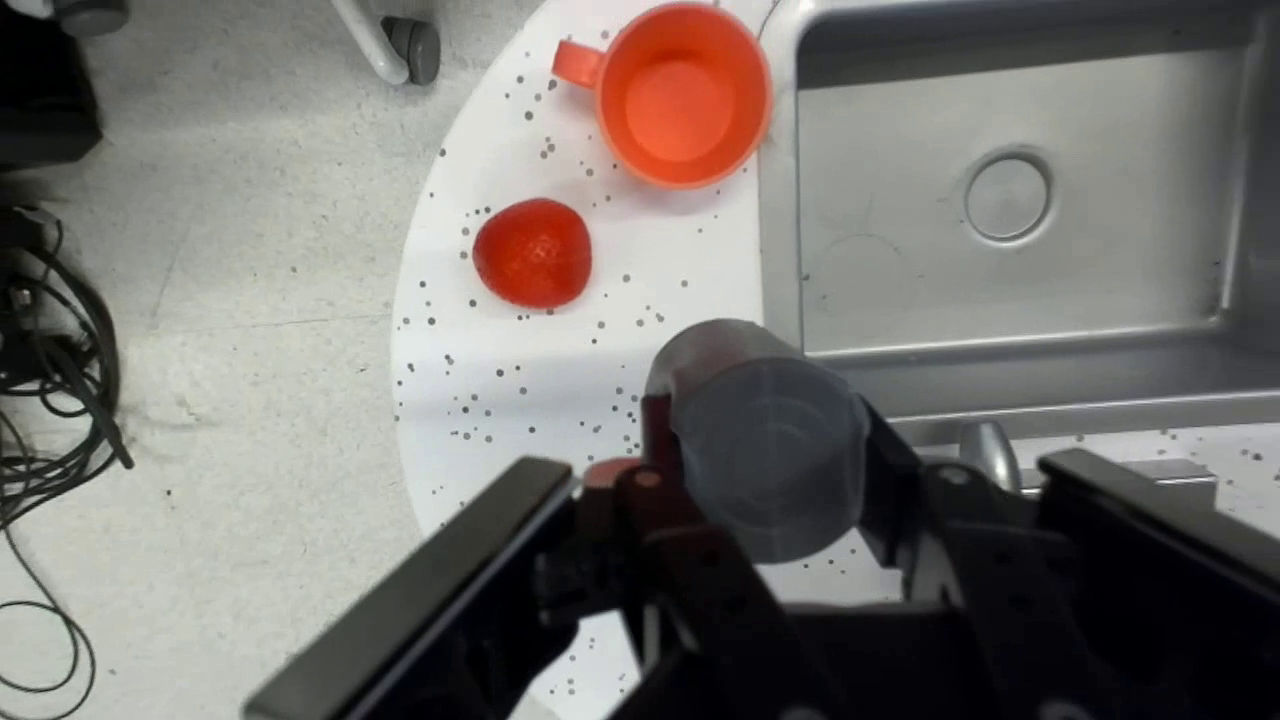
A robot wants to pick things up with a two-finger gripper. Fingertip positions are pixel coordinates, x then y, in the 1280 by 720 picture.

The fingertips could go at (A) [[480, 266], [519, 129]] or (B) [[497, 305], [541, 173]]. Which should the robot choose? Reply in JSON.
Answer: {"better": "B", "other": "finger_hits_object"}

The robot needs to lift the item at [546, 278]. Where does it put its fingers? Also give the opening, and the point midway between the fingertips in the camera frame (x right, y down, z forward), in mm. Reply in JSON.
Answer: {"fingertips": [[499, 179], [581, 321]], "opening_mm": 63, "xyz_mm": [-38, -42, 288]}

